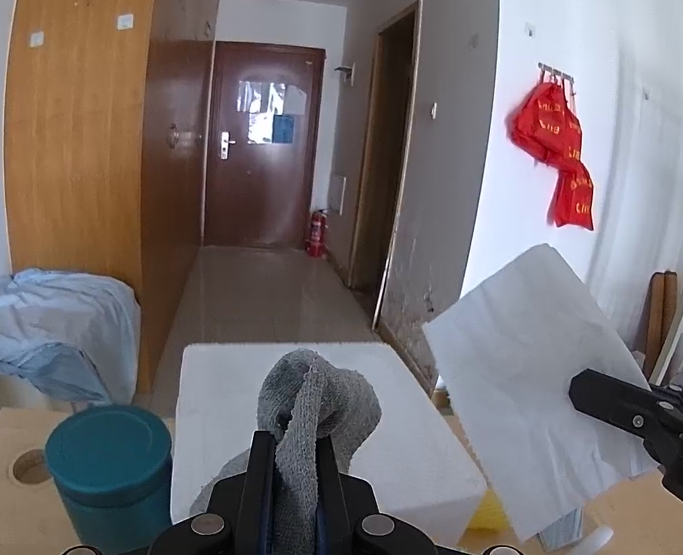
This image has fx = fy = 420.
<question>Please tell me the depth of the spot at pixel (451, 289) as seen from the camera. Give it in feet. Tell me briefly.</question>
<answer>It's 5.6 ft away.</answer>
<question>Checking: how far is the spot at pixel (248, 65) from my camera right now? Give it in feet. Tell me briefly.</question>
<answer>Maybe 11.3 ft.</answer>
<question>Tell me how far into the scene the spot at pixel (171, 25) sits, measured from the camera. Give it in feet. Tell me briefly.</question>
<answer>The depth is 4.8 ft.</answer>
